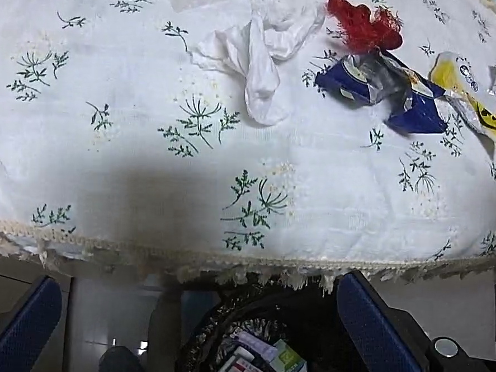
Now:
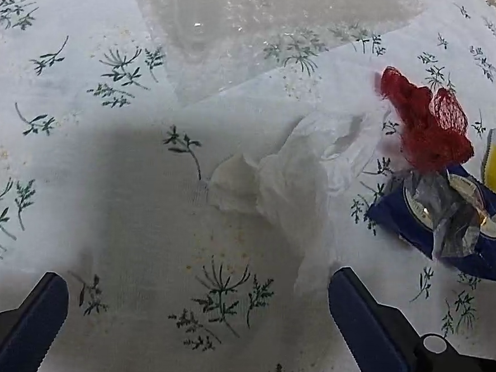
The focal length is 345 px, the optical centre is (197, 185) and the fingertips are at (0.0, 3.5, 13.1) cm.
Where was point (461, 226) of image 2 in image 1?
[401, 97]
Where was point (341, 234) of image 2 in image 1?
[294, 90]
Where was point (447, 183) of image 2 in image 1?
[381, 61]
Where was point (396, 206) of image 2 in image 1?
[338, 74]
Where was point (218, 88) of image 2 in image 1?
[202, 3]
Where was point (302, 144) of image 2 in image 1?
[255, 19]
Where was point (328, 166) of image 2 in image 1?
[275, 36]
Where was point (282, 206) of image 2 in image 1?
[242, 61]
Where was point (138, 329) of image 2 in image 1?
[133, 138]
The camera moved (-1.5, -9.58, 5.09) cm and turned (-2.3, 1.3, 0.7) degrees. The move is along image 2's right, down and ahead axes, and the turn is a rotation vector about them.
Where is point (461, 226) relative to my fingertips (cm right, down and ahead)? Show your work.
Match in image 1: (401, 97)
Lens distortion: too large to triangulate
Estimated depth ≈ 14.8 cm
Right of the camera ≈ 14.6 cm
Down from the camera ≈ 2.3 cm
Offset = (right, down, depth) − fingertips = (14.6, 2.3, 14.8) − (0.0, 3.5, 13.1) = (14.6, -1.2, 1.7) cm
Is that point where the fingertips would close? no
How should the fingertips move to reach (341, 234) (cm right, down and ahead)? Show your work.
Match in image 1: (294, 90)
Lens distortion: large, but it has little effect on this depth
With the camera's turn undone = (294, 90) rotated by (2.3, -1.3, -0.7) degrees = (285, 74)
Shift in y = 74 − 234 = -160 px
Pixels from centre = 74 − 185 = -111 px
Depth = (focal length × move down − pixels from centre × move ahead) / shift = (345 × (-9.58) − (-111) × 5.09) / (-160) = (-3305.1 − (-564.99)) / (-160) = -2740.11 / (-160) = 17.1 cm
Right of the camera ≈ 7.7 cm
Down from the camera ≈ 2.6 cm
Offset = (right, down, depth) − fingertips = (7.7, 2.6, 17.1) − (0.0, 3.5, 13.1) = (7.7, -0.9, 4.0) cm
Is that point where the fingertips would close? no
